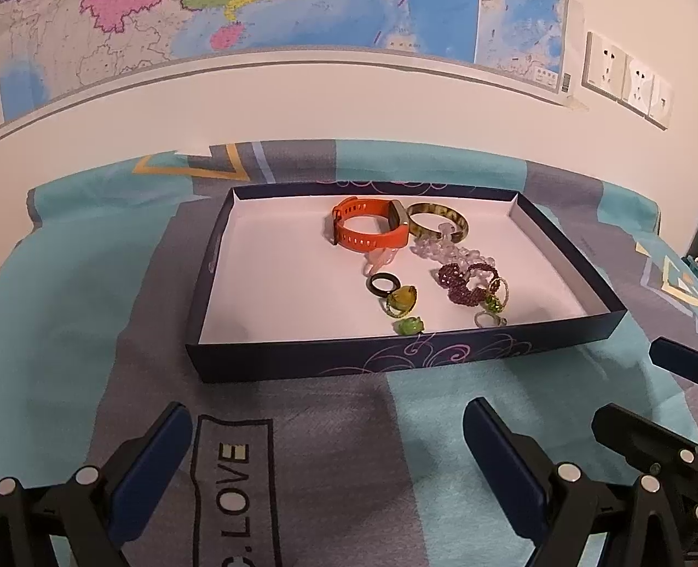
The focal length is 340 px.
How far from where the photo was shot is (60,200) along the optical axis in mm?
316

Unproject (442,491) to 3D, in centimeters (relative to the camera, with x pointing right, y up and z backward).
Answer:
(4.5, -9.6, -13.1)

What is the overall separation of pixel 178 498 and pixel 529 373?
209 mm

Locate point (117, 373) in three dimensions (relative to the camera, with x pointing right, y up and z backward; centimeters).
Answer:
(-13.9, -5.2, -16.3)

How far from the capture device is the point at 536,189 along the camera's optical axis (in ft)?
1.33

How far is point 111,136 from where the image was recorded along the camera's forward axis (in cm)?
31.1

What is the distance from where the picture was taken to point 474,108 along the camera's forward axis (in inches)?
14.02

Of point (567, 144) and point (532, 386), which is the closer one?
point (532, 386)

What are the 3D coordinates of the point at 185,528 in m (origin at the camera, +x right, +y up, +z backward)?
(-0.071, -0.107, -0.105)

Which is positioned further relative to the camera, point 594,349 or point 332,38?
point 332,38

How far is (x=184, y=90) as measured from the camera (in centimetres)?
30.3

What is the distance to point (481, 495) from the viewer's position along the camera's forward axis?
12.8cm

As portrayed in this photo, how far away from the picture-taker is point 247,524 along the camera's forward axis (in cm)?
11.3

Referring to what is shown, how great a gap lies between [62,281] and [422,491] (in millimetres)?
323

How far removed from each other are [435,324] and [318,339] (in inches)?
3.00

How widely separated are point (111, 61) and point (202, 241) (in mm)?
271

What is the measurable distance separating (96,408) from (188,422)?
103mm

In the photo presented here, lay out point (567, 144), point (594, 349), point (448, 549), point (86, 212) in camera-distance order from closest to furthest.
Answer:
point (448, 549) → point (594, 349) → point (86, 212) → point (567, 144)

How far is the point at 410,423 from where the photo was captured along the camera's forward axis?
0.16 m

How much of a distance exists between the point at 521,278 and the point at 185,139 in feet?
1.26

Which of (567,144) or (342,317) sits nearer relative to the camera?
(342,317)

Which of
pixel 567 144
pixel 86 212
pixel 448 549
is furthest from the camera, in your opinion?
pixel 567 144

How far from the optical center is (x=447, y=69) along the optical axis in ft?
1.06
